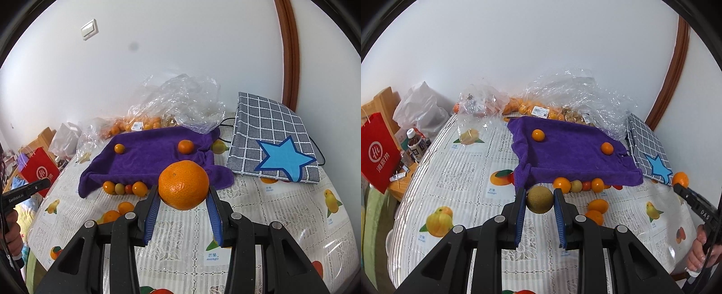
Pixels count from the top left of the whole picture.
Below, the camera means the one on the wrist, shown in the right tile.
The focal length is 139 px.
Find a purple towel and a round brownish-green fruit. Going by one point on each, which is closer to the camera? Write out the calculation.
Purple towel: pixel (573, 152), depth ~ 37.8 cm
Round brownish-green fruit: pixel (540, 199), depth ~ 10.3 cm
Comparison: 10.3 < 37.8
Closer: round brownish-green fruit
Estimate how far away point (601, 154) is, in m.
0.39
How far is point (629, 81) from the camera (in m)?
0.48
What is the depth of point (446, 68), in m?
0.39
